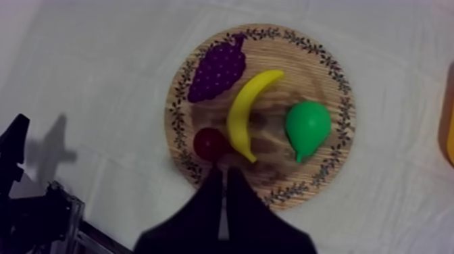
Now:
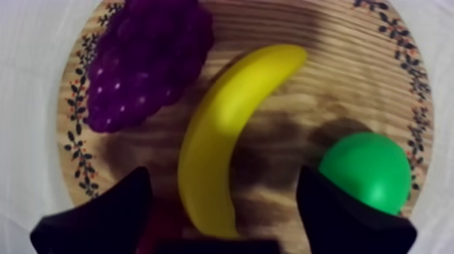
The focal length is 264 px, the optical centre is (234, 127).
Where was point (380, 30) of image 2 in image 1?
[321, 62]
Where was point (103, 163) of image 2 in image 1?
[189, 118]
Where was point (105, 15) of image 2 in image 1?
[198, 53]
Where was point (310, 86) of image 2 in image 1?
[287, 88]
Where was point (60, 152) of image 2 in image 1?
[166, 112]
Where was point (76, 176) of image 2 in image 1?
[172, 124]
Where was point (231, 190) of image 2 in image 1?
[249, 133]
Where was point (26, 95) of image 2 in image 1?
[147, 85]
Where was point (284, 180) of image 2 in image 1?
[274, 129]
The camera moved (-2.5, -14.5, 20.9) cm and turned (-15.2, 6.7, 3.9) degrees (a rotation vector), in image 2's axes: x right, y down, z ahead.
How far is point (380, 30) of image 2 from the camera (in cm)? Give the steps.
Match in image 1: (321, 62)
Lens distortion: too large to triangulate
Depth ≈ 16.4 cm
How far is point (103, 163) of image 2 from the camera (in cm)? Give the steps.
Match in image 1: (189, 118)
Lens distortion: too large to triangulate
Depth ≈ 18.4 cm
